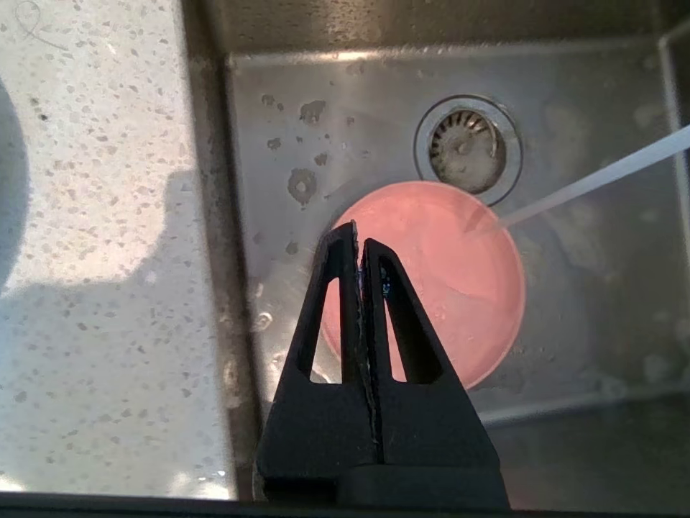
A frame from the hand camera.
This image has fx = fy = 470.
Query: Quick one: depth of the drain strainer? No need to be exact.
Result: The drain strainer sits about 47 cm away.
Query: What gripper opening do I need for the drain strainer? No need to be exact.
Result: It measures about 11 cm.
